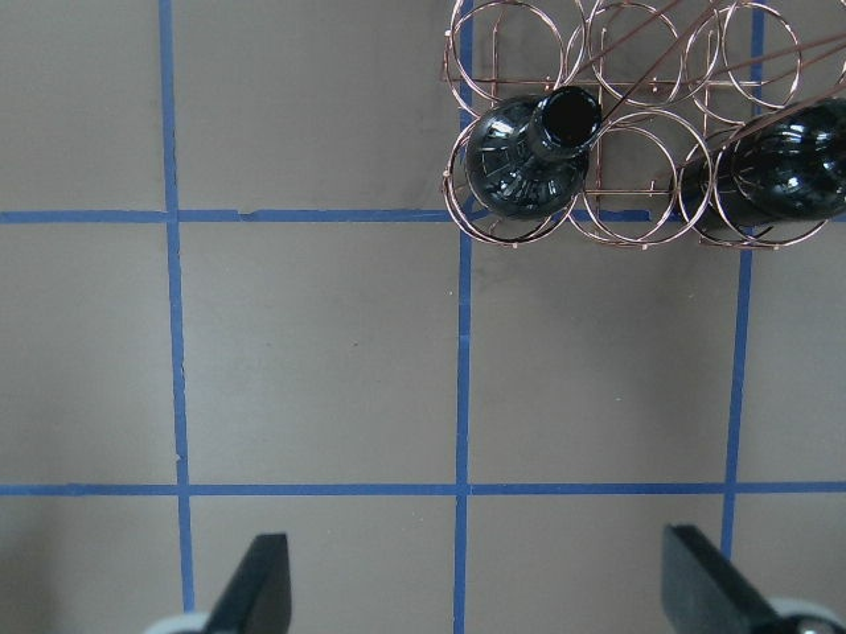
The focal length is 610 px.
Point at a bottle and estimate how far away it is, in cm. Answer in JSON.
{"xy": [530, 141], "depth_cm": 27.9}
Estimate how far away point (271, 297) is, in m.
0.518
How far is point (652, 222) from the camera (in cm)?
51.2
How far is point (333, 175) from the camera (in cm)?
50.6
